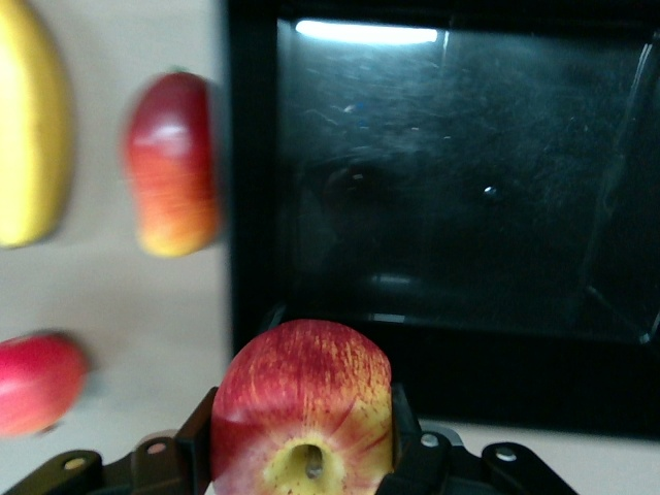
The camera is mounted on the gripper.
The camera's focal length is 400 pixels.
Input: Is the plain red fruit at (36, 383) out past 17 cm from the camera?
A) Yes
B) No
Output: A) Yes
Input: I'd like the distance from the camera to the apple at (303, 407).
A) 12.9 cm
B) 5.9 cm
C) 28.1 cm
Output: A) 12.9 cm
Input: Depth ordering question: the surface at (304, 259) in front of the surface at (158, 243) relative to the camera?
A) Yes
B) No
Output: B) No
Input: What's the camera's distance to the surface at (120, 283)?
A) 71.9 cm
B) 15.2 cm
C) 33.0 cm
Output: C) 33.0 cm
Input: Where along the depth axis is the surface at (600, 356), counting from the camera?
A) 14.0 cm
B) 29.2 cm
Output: B) 29.2 cm
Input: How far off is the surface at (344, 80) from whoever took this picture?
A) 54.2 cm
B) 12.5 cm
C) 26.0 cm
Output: C) 26.0 cm
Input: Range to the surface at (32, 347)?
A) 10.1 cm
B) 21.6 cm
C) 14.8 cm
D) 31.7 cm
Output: D) 31.7 cm
